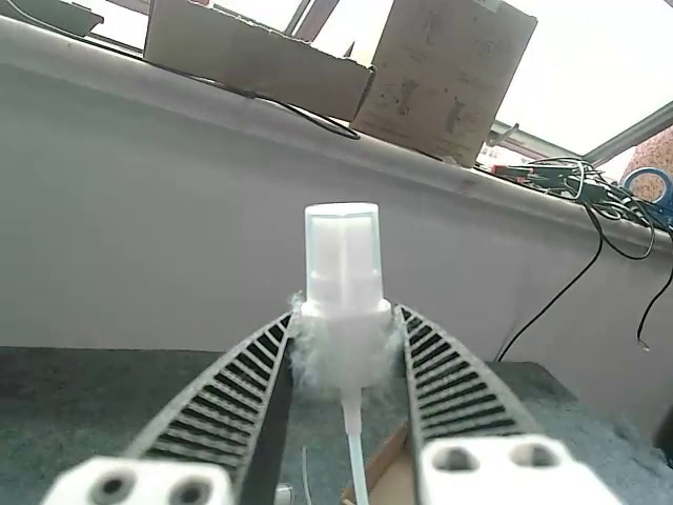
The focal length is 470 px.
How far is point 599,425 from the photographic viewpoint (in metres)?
0.631

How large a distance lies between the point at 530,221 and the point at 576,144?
0.668m

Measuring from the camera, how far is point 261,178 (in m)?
0.470

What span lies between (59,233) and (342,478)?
0.324 meters

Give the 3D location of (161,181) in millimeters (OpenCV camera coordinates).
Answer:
(-161, -65, 436)

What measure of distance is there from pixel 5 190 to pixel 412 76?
0.393 meters

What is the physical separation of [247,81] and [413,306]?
347mm

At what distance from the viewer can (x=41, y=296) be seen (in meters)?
0.429

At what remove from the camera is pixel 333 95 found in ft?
1.433

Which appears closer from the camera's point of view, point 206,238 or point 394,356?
point 394,356

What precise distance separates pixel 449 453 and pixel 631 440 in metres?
0.680

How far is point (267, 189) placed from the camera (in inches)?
18.81

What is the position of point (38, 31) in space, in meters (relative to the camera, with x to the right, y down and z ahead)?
(-0.226, -0.168, 0.358)

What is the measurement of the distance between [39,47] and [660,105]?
46.00 inches

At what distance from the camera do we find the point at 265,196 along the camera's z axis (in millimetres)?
480

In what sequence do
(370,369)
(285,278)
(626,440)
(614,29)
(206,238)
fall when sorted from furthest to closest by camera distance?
1. (614,29)
2. (626,440)
3. (285,278)
4. (206,238)
5. (370,369)

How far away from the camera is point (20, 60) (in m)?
0.360

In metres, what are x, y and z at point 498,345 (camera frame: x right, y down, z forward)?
(0.242, 0.139, 0.711)

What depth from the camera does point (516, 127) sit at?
1101mm

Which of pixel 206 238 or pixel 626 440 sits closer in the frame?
pixel 206 238

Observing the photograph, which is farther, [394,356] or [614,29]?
[614,29]

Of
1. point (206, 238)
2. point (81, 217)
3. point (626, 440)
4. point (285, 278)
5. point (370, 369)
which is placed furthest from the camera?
point (626, 440)

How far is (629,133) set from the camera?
3.590 ft
